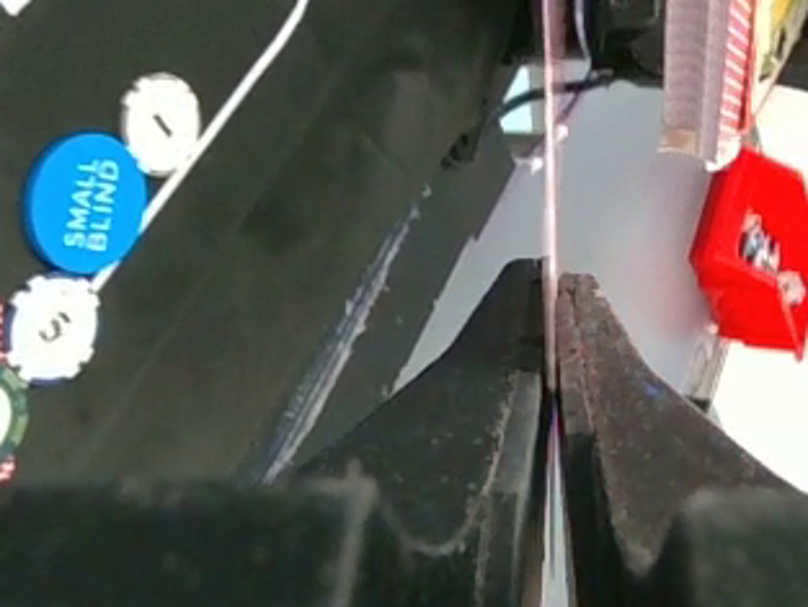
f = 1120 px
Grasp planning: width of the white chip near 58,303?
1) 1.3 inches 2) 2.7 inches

1) 1.3 inches

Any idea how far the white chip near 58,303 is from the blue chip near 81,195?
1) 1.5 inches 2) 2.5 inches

1) 1.5 inches

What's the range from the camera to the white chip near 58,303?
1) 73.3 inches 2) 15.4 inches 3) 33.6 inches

2) 15.4 inches

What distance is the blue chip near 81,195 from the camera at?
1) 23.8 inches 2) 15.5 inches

2) 15.5 inches

